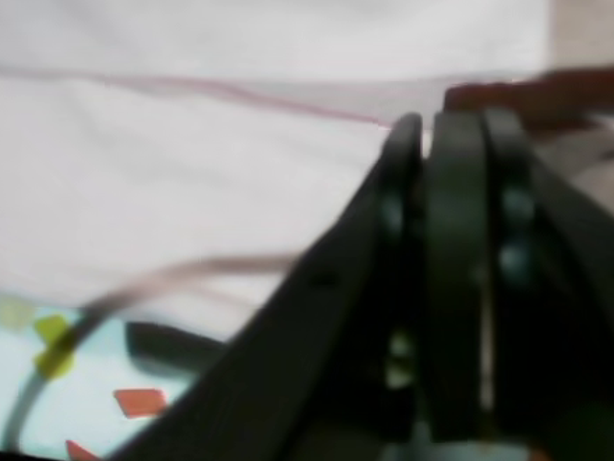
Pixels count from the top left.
Camera-wise, the spot at (302, 407) or the spot at (363, 150), which is closer?
A) the spot at (363, 150)
B) the spot at (302, 407)
B
Camera-wise, the spot at (489, 42) or the spot at (191, 217), which is closer?
A) the spot at (489, 42)
B) the spot at (191, 217)
A
Camera-wise, the spot at (302, 429) or the spot at (303, 126), which is closer?
A) the spot at (302, 429)
B) the spot at (303, 126)
A
Find the depth of the spot at (127, 55).
A) 14.7 centimetres
B) 57.5 centimetres
C) 29.1 centimetres
D) 113.6 centimetres
A
Measure the spot at (303, 126) to the spot at (302, 429), straight line.
A) 5.3 centimetres
B) 8.4 centimetres
B
